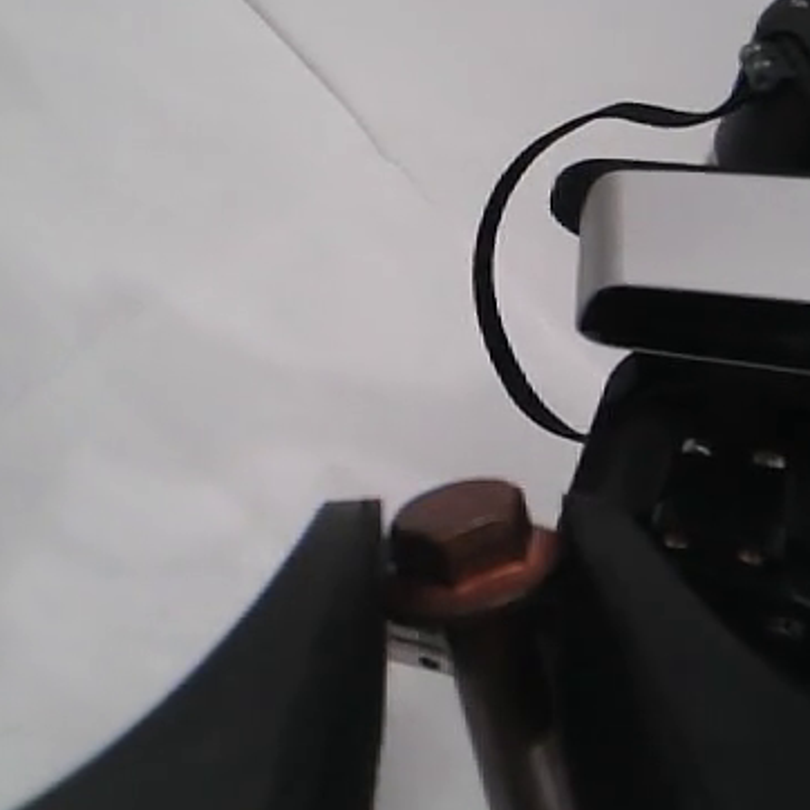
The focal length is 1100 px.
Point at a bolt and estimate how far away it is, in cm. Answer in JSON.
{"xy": [466, 529], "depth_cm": 10.6}
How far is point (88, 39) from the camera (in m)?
0.656
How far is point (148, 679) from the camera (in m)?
0.435
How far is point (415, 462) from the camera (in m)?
0.622
